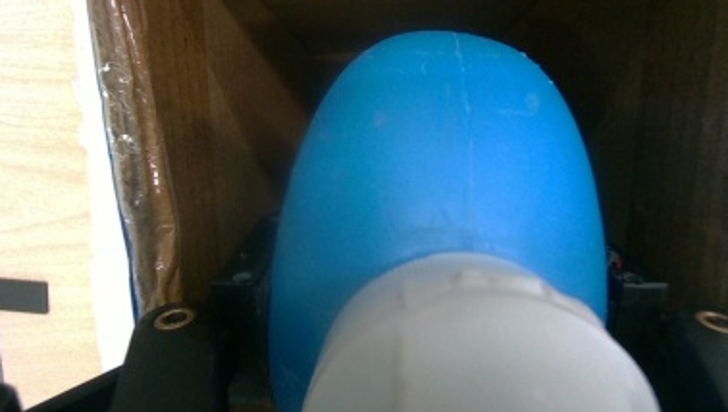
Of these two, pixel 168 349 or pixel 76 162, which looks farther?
pixel 76 162

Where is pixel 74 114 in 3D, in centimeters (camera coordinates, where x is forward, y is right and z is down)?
(25.2, -17.2, -5.4)

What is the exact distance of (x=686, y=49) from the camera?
3.04 inches

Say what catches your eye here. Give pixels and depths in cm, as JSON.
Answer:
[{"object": "blue bottle", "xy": [438, 181], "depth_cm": 6.9}]

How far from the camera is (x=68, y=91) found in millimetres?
250

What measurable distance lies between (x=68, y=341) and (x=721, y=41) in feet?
1.127

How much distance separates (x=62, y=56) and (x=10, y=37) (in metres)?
0.032

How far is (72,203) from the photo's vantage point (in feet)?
0.853

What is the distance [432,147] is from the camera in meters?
0.070

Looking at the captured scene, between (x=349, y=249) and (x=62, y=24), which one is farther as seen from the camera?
(x=62, y=24)

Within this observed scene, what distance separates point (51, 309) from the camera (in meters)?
0.271

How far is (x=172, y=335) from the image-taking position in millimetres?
68

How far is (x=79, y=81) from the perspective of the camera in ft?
0.803

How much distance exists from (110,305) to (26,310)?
0.065 meters

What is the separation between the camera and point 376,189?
6.9cm

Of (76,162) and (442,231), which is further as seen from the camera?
(76,162)

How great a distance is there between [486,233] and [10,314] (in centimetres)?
32.9

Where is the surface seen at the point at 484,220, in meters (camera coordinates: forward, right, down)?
(0.068, 0.020, 0.002)
